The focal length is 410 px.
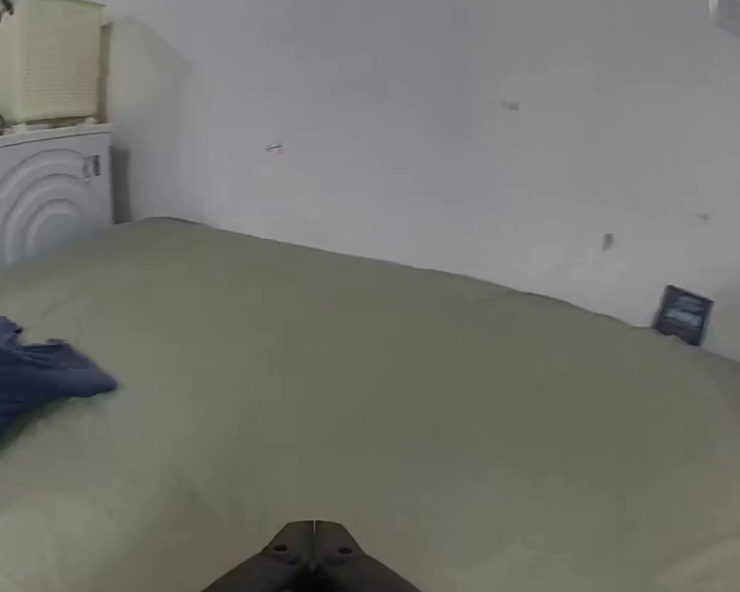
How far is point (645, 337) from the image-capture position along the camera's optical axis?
0.889 meters

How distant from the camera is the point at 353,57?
1.018 metres

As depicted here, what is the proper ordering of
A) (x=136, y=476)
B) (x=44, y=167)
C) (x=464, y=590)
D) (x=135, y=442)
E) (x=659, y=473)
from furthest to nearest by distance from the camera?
(x=44, y=167) → (x=659, y=473) → (x=135, y=442) → (x=136, y=476) → (x=464, y=590)

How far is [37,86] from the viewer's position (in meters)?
0.904

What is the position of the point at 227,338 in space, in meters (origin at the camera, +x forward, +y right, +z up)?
(0.565, -0.207, -0.060)

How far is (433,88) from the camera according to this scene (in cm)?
99.5

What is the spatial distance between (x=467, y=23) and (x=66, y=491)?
1229mm

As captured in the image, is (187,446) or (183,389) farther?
(183,389)

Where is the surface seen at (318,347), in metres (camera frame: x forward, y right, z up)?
(0.578, -0.074, -0.074)

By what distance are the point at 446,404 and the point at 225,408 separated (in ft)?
0.885

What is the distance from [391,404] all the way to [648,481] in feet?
1.140

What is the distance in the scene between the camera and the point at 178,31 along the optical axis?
3.606 ft

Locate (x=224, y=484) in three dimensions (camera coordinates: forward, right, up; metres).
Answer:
(0.321, -0.129, -0.169)

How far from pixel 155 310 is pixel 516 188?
900 mm

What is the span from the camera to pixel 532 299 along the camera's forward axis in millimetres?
979

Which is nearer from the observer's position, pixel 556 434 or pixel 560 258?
pixel 556 434

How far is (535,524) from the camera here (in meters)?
0.329

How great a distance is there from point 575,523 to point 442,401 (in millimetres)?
223

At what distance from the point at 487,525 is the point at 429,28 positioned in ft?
3.647

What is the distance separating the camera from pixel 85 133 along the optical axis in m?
1.034

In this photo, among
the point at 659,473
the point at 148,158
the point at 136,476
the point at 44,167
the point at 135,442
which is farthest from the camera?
the point at 148,158

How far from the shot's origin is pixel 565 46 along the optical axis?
86.4cm

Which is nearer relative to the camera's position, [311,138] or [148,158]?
[311,138]
